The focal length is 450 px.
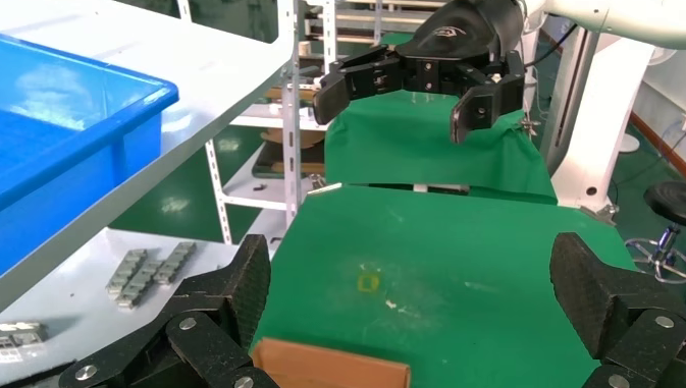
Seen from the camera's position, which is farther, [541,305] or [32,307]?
[32,307]

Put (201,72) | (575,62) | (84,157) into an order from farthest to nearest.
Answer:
1. (575,62)
2. (201,72)
3. (84,157)

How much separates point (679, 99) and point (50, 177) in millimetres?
3583

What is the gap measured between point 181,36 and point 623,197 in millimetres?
2694

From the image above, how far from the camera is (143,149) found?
0.351 metres

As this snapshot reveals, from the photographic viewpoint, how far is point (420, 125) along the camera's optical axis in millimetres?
1290

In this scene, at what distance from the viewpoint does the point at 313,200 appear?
856 mm

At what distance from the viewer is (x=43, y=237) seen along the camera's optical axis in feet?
0.903

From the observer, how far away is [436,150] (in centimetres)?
132.6

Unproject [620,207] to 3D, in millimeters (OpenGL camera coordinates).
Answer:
(1602, -74, -2430)

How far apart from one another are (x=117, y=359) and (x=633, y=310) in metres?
0.124

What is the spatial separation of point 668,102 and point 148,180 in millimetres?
3604

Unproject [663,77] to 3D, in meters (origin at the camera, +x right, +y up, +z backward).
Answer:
(2.300, 0.839, -3.037)

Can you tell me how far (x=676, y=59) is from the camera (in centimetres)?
290.7

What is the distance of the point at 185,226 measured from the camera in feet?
7.219

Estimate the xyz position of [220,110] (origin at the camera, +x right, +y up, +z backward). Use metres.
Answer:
(-0.122, 0.083, -0.462)

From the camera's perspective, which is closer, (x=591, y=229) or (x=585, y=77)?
(x=591, y=229)

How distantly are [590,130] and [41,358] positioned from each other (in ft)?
5.995

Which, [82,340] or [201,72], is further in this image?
[82,340]

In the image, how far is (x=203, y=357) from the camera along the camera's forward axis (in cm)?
9.7

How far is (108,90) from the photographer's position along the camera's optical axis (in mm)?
373

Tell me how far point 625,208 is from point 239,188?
2.127 metres

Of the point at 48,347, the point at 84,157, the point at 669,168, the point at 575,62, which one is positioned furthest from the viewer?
the point at 669,168
